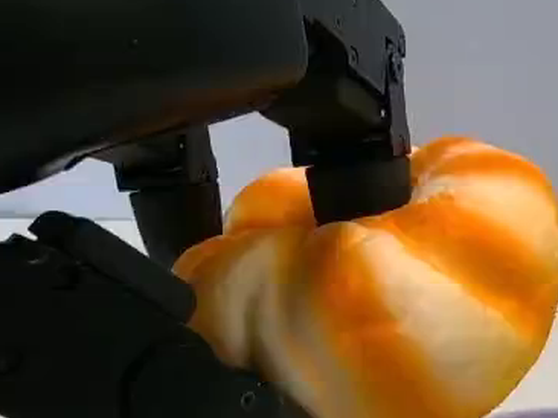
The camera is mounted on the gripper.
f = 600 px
Prompt: How far does the point at 471,98 lie from the point of view of this shot? Roughly is fine.
Response: ~42 cm.

Prompt: What is the true 3D distance from the point at 545,154 to the point at 471,98? Roughly is fine.
Response: ~7 cm.

Prompt: Can you tell me whether the point at 247,160 or the point at 336,337 is closer to the camera?
Response: The point at 336,337.

Prompt: Work out how far the point at 450,43 is from the camera's viewpoint. Roughly is fine.
Response: ~40 cm.

Prompt: distance camera the point at 502,22
Roughly is fine.
Response: ~39 cm.

